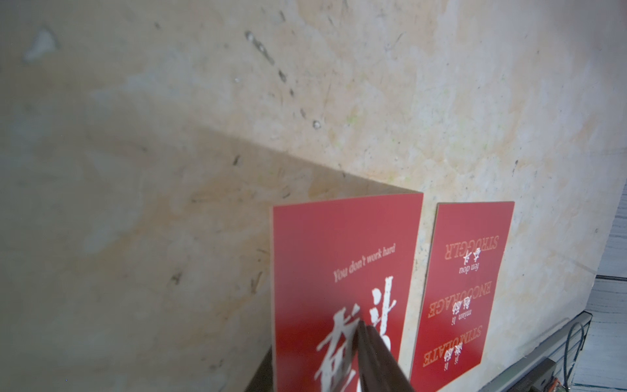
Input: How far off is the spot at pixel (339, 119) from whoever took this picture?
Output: Roughly 0.09m.
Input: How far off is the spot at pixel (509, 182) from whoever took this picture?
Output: Roughly 0.16m.
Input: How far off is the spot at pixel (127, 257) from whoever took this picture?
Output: Roughly 0.06m.
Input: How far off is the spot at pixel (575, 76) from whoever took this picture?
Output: Roughly 0.18m.
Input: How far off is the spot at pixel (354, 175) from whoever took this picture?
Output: Roughly 0.09m.
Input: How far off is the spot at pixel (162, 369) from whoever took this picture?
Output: Roughly 0.07m.
